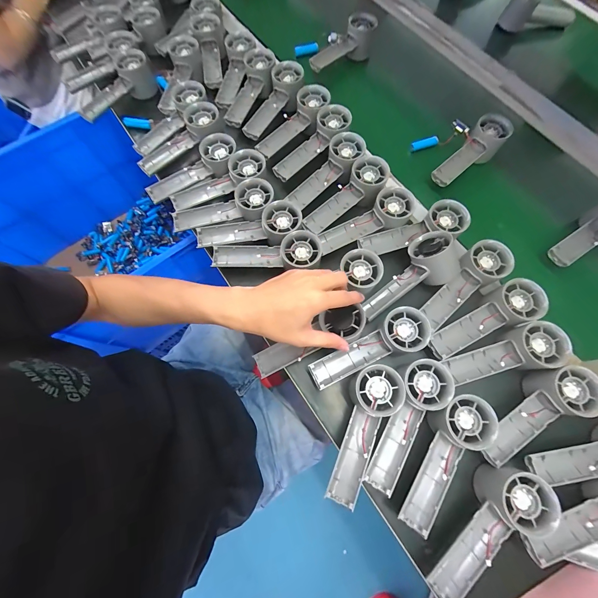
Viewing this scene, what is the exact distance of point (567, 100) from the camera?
97.0 centimetres

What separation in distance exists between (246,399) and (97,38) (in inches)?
30.26

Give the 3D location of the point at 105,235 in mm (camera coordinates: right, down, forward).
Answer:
(-612, -201, 870)

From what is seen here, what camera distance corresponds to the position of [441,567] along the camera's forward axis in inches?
11.50

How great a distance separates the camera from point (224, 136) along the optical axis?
1.423 feet

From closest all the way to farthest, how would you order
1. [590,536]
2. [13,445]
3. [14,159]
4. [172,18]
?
[13,445] < [590,536] < [172,18] < [14,159]

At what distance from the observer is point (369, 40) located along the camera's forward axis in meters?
0.556

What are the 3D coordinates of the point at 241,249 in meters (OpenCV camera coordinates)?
(-0.086, -0.074, 0.411)

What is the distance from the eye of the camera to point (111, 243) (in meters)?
0.841

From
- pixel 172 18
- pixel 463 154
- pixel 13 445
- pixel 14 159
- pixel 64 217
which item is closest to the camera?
pixel 13 445

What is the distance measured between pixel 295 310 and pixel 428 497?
263mm

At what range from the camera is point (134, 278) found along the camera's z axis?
14.40 inches

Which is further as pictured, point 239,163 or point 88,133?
point 88,133

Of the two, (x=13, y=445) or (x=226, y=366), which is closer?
(x=13, y=445)

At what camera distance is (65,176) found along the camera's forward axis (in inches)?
28.36

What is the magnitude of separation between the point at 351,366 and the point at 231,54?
0.592 m

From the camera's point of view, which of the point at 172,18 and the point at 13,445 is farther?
the point at 172,18

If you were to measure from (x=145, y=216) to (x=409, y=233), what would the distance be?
0.807 m

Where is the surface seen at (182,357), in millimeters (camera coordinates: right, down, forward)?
(-231, 117, 546)

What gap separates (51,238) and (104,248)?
5.31 inches

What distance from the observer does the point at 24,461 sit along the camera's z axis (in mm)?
265

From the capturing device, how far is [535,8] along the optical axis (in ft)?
1.919

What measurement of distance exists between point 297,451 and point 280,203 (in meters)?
0.432
